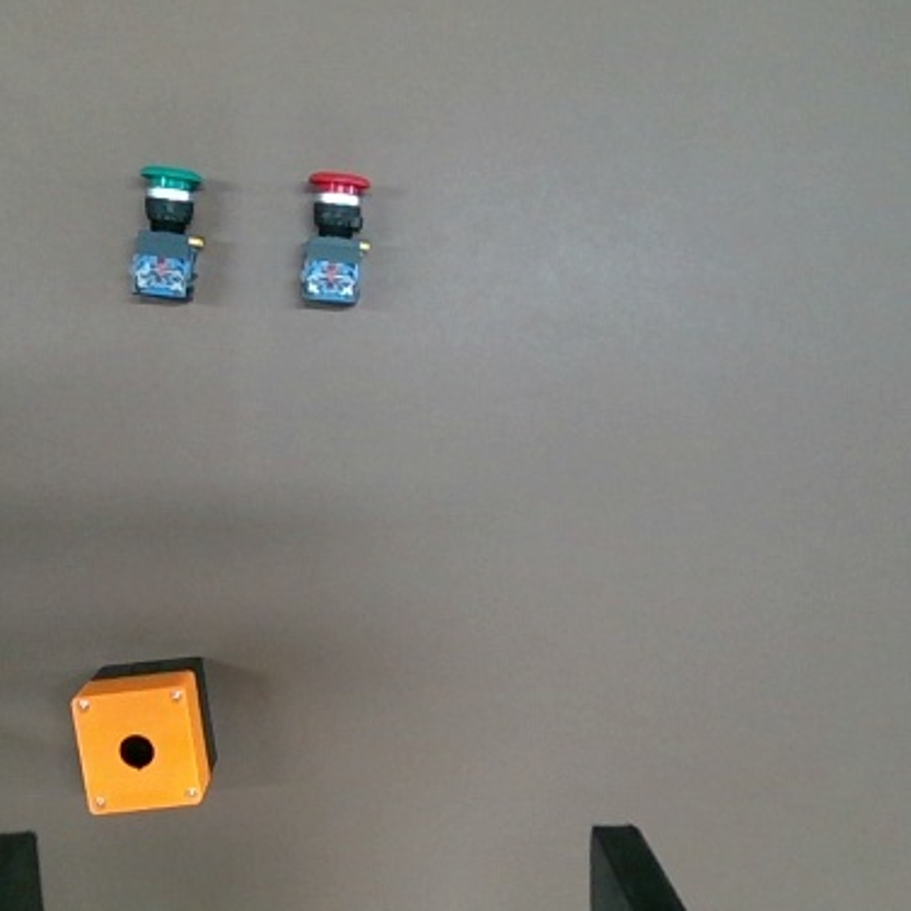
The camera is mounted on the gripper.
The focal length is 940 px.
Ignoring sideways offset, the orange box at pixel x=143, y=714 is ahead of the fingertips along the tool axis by 406 mm.
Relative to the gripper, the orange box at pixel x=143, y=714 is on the left.
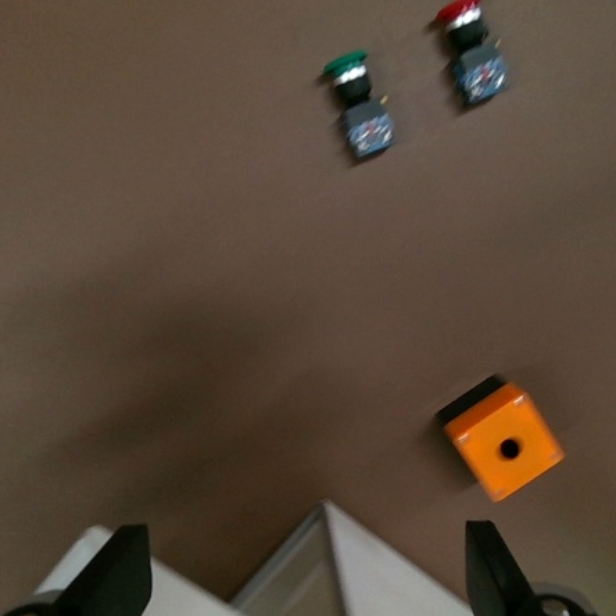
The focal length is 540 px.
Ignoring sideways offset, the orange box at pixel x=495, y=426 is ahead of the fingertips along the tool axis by 302 mm.
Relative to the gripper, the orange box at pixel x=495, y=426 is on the right.
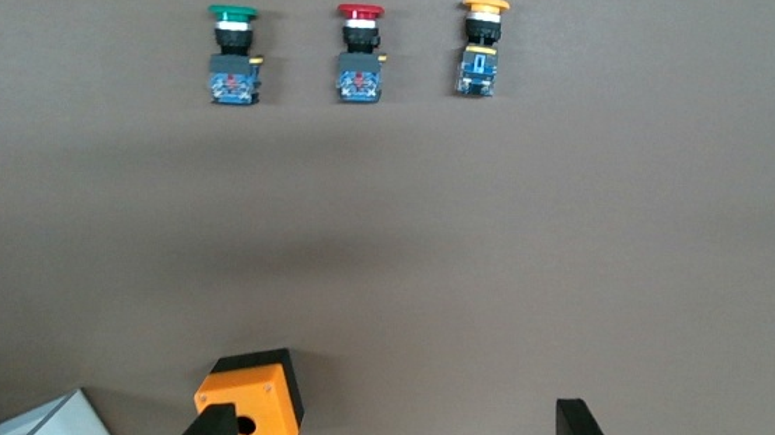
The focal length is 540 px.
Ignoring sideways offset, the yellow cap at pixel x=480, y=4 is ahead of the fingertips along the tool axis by 298 mm.
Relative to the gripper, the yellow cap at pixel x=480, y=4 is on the right.
